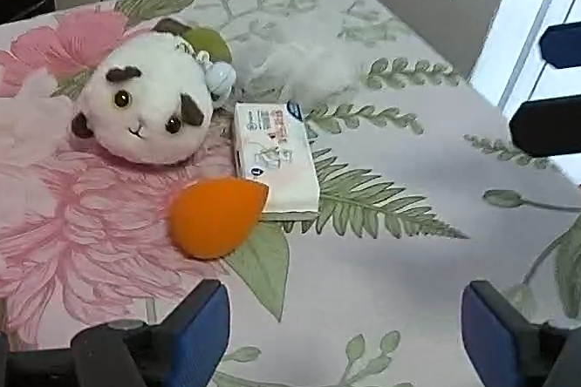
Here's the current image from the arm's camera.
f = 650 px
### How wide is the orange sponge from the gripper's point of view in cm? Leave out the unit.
4.8

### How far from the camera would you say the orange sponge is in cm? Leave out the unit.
33.1

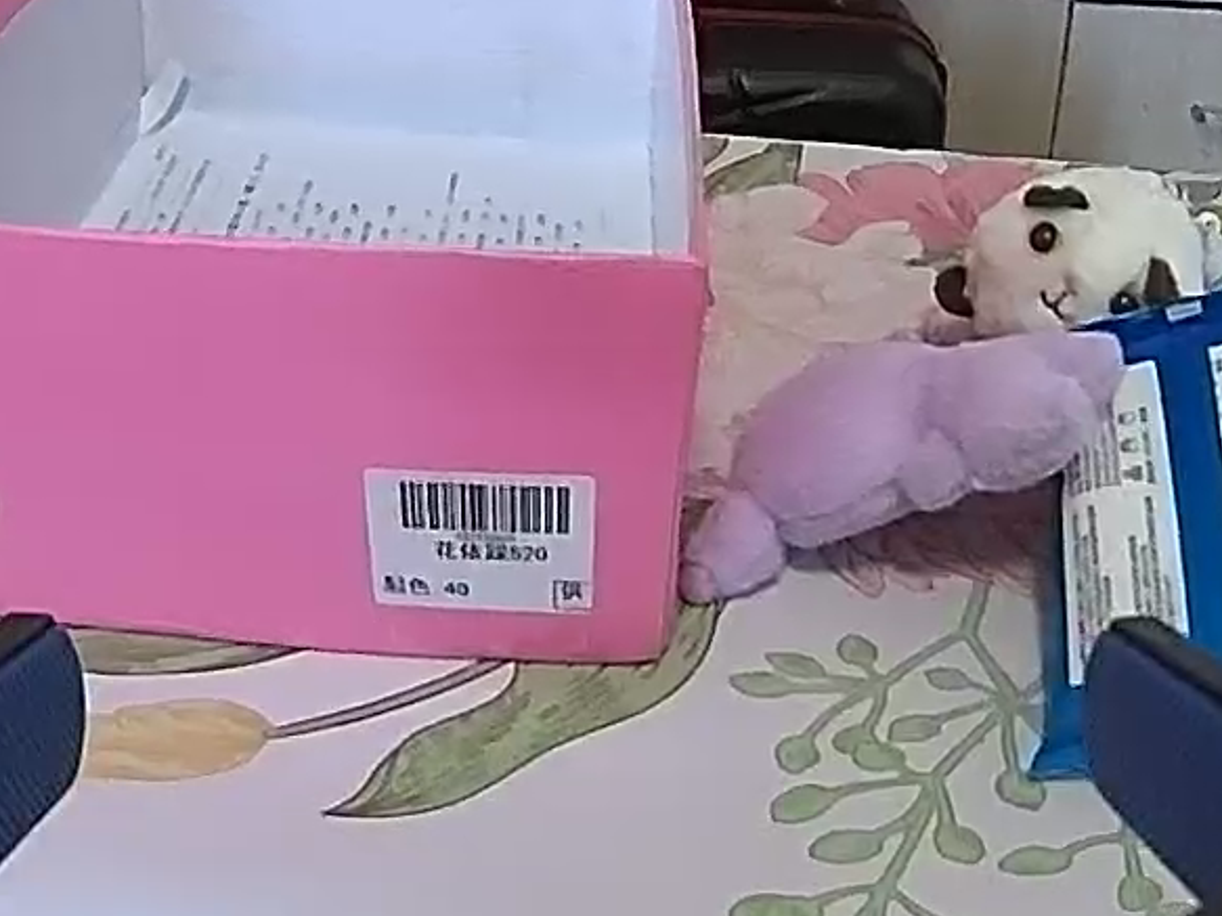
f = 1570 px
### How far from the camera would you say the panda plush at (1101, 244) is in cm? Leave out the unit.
43.0

